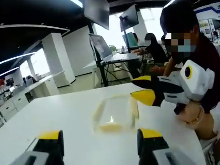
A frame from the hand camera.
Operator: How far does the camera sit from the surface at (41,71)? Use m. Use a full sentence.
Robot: The camera is separated from the surface at (41,71) by 4.70 meters.
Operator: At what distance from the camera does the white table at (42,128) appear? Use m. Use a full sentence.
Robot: The white table at (42,128) has a depth from the camera of 0.33 meters.
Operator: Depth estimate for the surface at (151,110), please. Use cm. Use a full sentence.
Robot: Along the camera's viewing axis, the surface at (151,110) is 31 centimeters out.
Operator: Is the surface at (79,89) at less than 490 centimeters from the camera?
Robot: yes
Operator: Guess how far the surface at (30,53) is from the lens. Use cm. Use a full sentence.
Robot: From the viewpoint of this photo, the surface at (30,53) is 387 centimeters away.
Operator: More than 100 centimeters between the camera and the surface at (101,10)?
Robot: no
